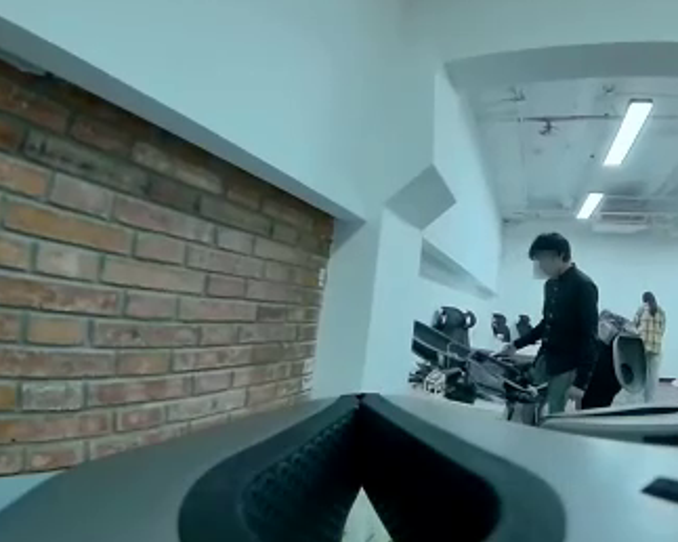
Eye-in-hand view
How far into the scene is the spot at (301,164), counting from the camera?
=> ~0.75 m.
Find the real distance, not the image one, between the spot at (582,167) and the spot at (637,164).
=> ~0.76 m.
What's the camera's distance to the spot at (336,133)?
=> ~0.87 m.
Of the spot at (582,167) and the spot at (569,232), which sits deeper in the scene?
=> The spot at (569,232).
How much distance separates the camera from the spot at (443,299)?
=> ~2.61 m.
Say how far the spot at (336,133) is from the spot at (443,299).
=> ~2.06 m.
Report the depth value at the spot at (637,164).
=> ~3.00 m.
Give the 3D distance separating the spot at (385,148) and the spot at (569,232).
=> ~5.05 m.
